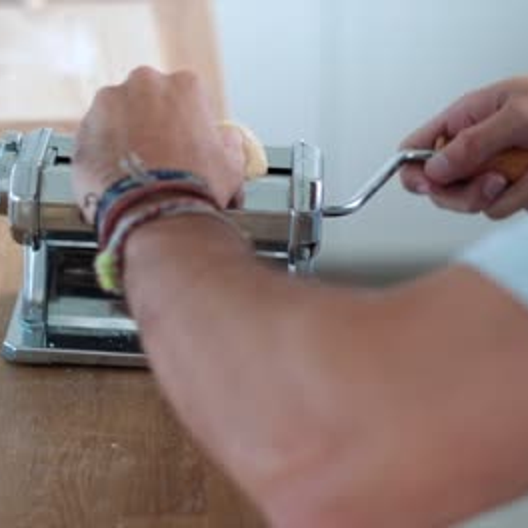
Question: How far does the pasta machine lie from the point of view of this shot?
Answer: Approximately 1.38m.

